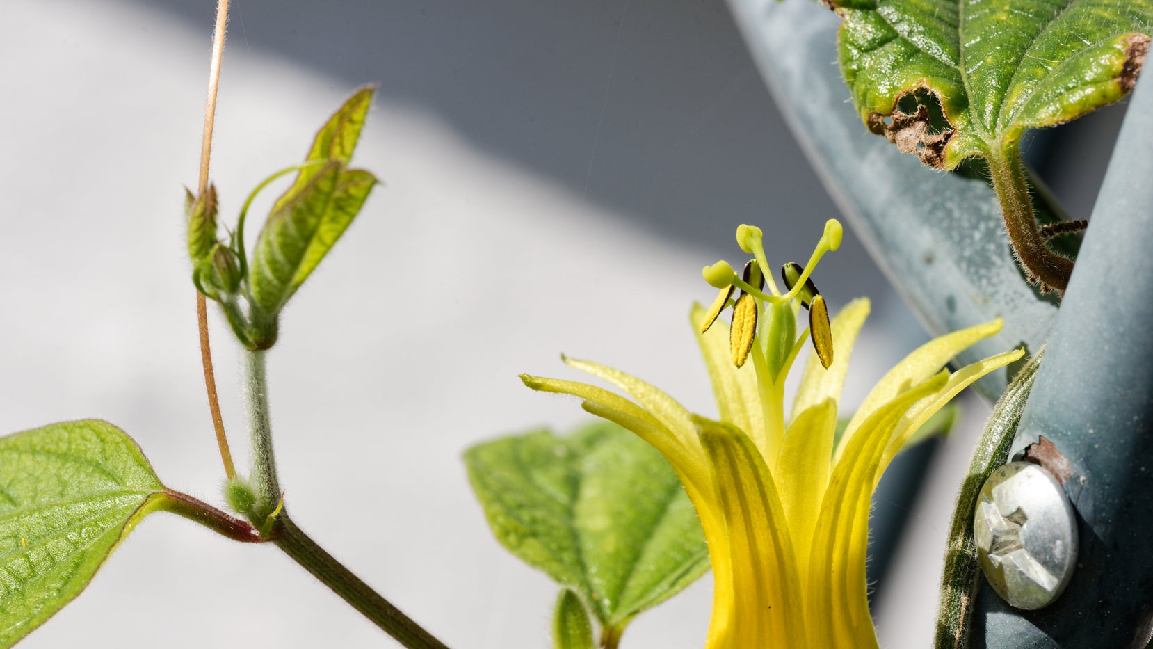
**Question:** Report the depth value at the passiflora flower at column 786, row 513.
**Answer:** Approximately 5.6 inches.

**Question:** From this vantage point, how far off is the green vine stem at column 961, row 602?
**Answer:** Approximately 5.2 inches.

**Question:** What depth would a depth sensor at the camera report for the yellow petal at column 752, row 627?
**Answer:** Approximately 5.7 inches.

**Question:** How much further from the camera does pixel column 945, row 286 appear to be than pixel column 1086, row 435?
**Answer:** Approximately 1.3 inches.

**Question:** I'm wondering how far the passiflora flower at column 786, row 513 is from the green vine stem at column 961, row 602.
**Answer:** Approximately 0.7 inches.

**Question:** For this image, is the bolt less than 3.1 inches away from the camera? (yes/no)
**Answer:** No.

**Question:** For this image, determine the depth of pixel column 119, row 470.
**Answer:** Approximately 6.0 inches.

